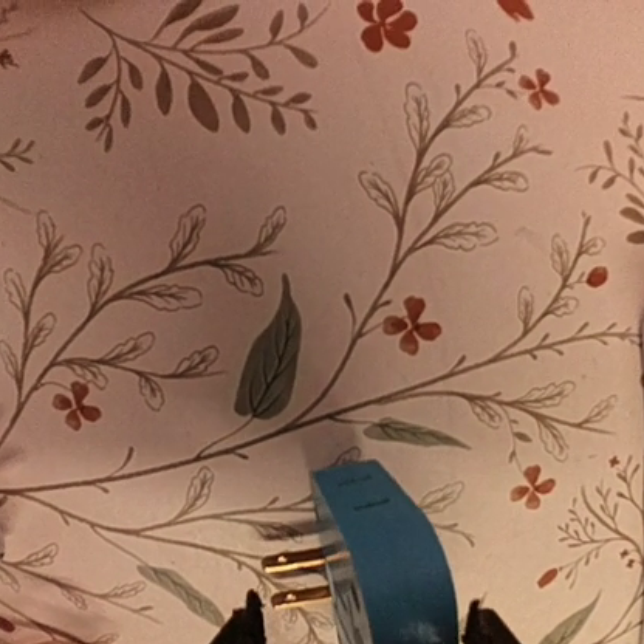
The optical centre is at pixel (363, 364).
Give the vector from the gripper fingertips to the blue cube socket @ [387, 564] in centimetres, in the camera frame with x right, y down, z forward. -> (0.4, -1.7, -0.6)
